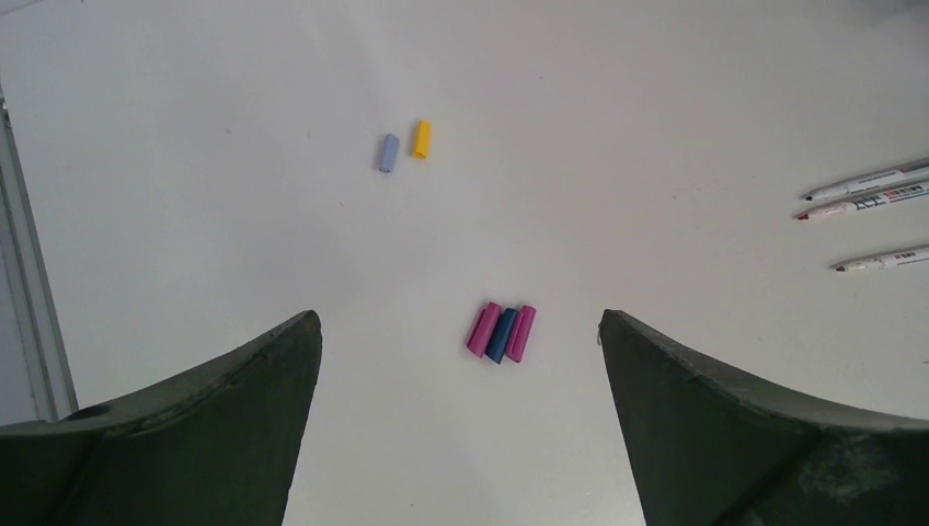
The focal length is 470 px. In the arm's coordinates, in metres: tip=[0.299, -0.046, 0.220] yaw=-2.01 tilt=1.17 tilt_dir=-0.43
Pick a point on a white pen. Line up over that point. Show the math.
White pen: at (892, 260)
Where the gripper would land: (474, 367)
Error right in the image ~ 0.319 m
Error up in the image ~ 0.076 m
Image right, in the arm's axes = (cos(yaw), sin(yaw)) = (cos(-2.01), sin(-2.01)) = (-0.425, -0.905)
Image up, in the arm's axes = (-sin(yaw), cos(yaw)) = (0.905, -0.425)
Move = error right * image right + error up * image up = 0.319 * (-0.425, -0.905) + 0.076 * (0.905, -0.425) = (-0.067, -0.321) m
Goal = tip + move = (0.299, -0.046) + (-0.067, -0.321) = (0.232, -0.367) m
Distance to move = sqrt((-0.067)**2 + (-0.321)**2) = 0.328 m
Lined up to begin with (within 0.02 m)? 0.328 >= 0.02, so no
